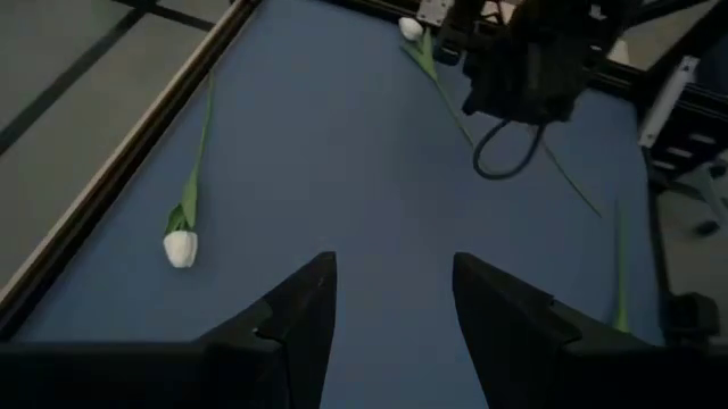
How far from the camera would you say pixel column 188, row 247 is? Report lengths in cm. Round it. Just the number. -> 41
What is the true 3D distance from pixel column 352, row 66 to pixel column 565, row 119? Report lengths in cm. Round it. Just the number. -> 39
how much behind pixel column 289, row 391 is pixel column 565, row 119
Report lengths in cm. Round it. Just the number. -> 28
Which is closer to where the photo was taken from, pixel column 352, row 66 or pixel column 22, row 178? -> pixel column 352, row 66
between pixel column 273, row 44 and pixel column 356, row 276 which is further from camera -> pixel column 273, row 44
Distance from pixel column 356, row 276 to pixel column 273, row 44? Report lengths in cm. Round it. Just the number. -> 43
